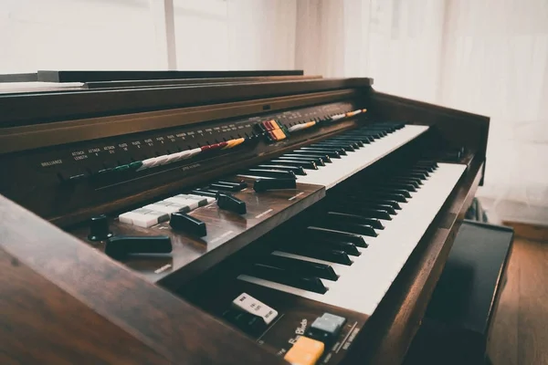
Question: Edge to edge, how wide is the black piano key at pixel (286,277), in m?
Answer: 0.013

